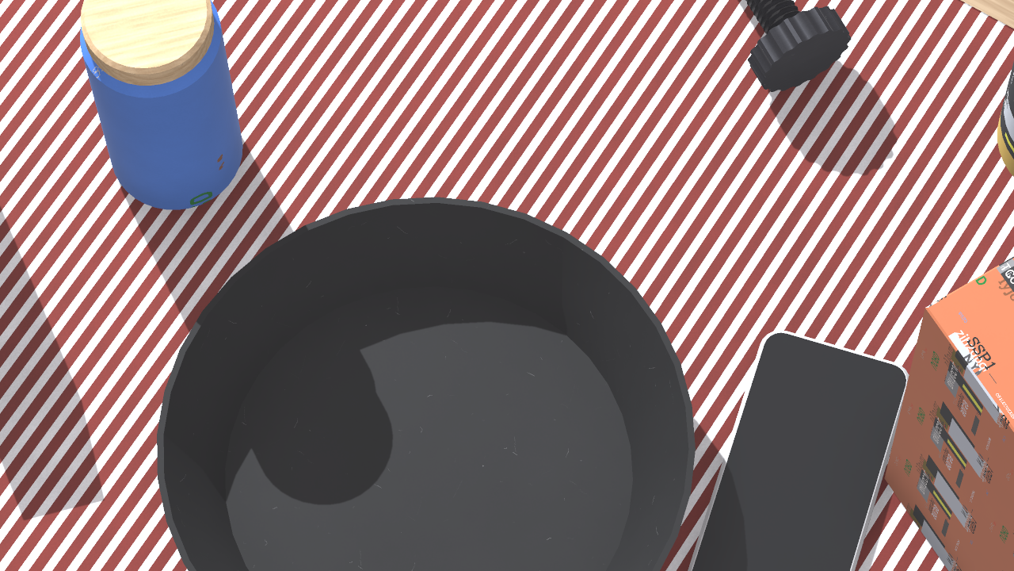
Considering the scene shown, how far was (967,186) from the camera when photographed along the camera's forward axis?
5.559ft

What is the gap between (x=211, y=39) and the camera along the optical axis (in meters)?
1.581

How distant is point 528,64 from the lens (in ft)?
5.653

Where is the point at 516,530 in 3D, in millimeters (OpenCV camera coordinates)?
(4, 111, 1625)

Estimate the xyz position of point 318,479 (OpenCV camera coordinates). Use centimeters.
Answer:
(-8.6, 8.8, 163.6)

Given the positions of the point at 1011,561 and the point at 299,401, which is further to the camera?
the point at 299,401

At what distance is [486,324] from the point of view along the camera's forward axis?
1.665 meters

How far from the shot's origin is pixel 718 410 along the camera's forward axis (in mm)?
1651

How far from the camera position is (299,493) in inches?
64.30

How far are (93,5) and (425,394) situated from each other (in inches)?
9.33

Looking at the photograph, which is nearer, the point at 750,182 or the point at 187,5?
the point at 187,5

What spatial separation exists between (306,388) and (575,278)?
0.440 ft

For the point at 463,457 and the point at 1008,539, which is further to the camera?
the point at 463,457

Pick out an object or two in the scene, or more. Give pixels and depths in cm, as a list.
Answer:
- jar (163, 97): 158.2 cm

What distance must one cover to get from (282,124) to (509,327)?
6.00 inches

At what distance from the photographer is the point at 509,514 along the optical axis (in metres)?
1.628

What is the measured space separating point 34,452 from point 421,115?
245 mm

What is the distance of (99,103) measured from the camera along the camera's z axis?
1.615 m
